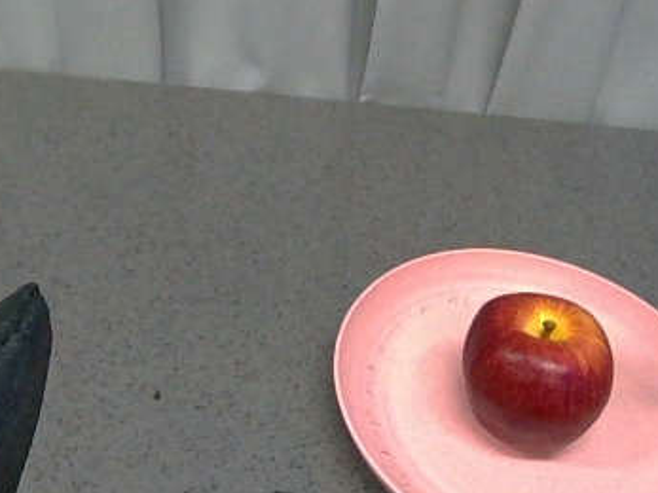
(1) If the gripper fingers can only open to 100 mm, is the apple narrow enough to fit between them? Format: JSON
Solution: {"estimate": true}
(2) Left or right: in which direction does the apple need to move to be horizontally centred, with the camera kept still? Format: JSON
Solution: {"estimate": "left"}
